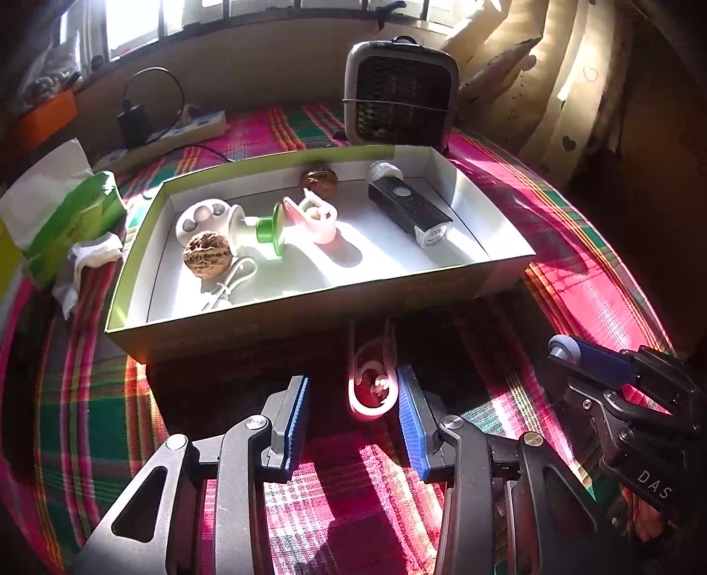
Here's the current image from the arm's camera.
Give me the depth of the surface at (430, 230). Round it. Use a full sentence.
The distance between the camera and the surface at (430, 230) comes out to 0.16 m.

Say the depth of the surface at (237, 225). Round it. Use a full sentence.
The surface at (237, 225) appears at a camera distance of 0.15 m.

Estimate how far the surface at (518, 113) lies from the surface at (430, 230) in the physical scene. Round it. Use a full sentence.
The segment joining the surface at (430, 230) and the surface at (518, 113) has a length of 0.67 m.

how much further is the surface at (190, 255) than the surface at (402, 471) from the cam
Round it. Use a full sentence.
The depth gap between the surface at (402, 471) and the farther surface at (190, 255) is 0.03 m.

